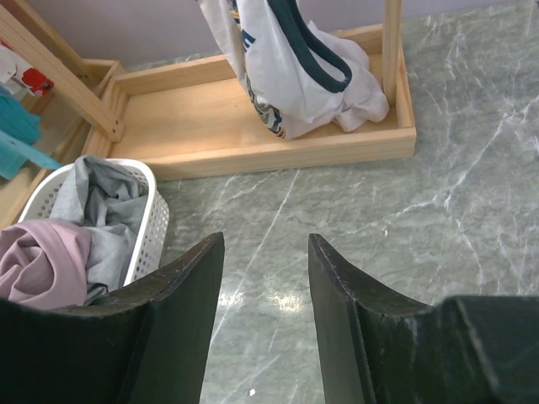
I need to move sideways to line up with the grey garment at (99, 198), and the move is 26.2 cm to the left.
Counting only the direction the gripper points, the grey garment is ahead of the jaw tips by 23.7 cm.
